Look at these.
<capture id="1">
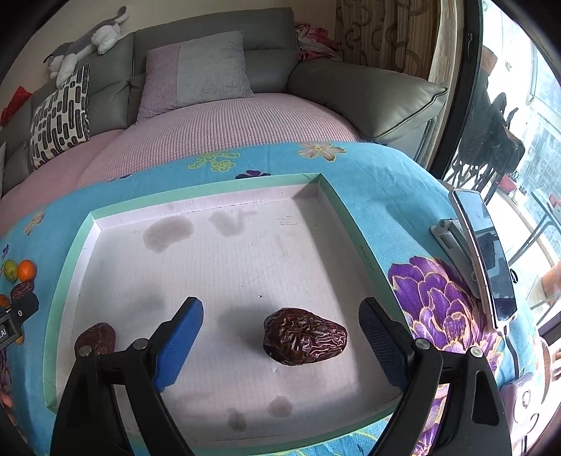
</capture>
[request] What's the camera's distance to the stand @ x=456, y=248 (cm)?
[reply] 19.1
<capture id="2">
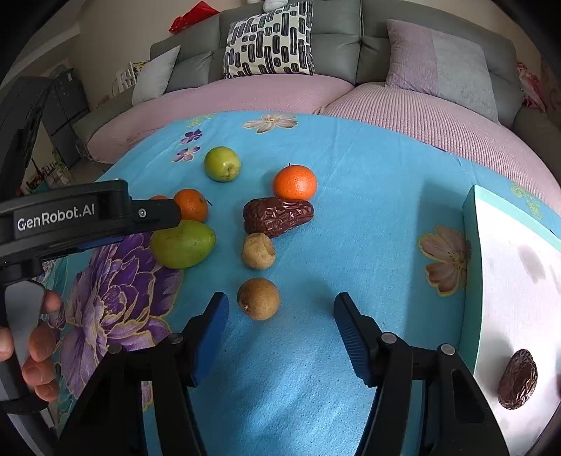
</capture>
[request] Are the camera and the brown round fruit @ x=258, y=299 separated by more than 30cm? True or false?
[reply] false
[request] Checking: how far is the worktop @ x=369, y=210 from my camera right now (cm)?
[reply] 17.0
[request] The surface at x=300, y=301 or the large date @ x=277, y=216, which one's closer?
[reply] surface at x=300, y=301
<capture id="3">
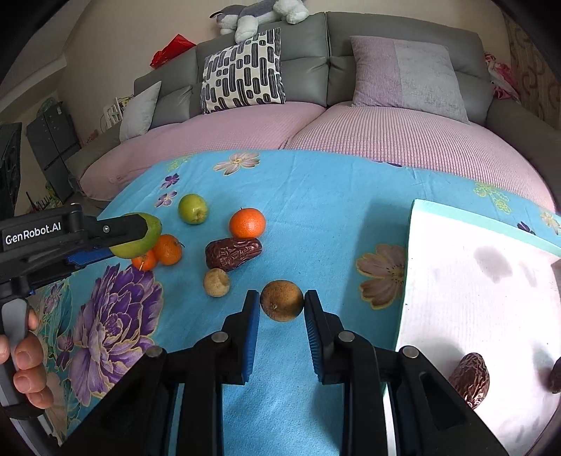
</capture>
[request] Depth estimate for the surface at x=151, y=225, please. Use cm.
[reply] 12.6
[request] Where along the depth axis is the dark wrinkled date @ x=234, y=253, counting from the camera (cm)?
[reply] 19.3
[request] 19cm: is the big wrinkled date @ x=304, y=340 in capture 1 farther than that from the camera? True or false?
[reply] false
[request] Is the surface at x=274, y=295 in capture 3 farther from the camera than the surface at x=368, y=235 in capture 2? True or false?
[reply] false
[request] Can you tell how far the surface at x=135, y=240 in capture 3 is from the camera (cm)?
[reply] 11.6
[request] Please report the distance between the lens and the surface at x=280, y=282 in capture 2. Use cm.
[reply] 14.1
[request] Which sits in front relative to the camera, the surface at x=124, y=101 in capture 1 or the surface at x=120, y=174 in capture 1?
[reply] surface at x=120, y=174 in capture 1
